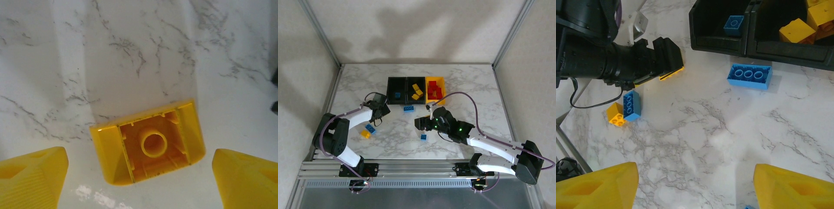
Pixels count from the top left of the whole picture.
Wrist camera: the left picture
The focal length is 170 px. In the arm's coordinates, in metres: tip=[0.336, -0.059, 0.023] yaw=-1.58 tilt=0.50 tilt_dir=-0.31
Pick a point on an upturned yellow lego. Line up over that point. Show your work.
Upturned yellow lego: pixel (147, 148)
Going straight down, the gripper lands at: (140, 156)
Error right in the image ≈ 0.003 m
Error up in the image ≈ 0.006 m
Image right, in the arm's axes = (cos(yaw), sin(yaw)) = (cos(-1.58), sin(-1.58)) = (-0.009, -1.000)
Image up, in the arm's axes = (-sin(yaw), cos(yaw)) = (1.000, -0.009)
Move = error right × image right + error up × image up = 0.003 × (-0.009, -1.000) + 0.006 × (1.000, -0.009) = (0.006, -0.003) m
Goal = tip + move = (0.336, -0.059) + (0.006, -0.003) = (0.342, -0.062) m
Distance to move = √(0.006² + (-0.003)²) = 0.007 m
Already lined up (within 0.02 m)? 0.007 < 0.02, so yes
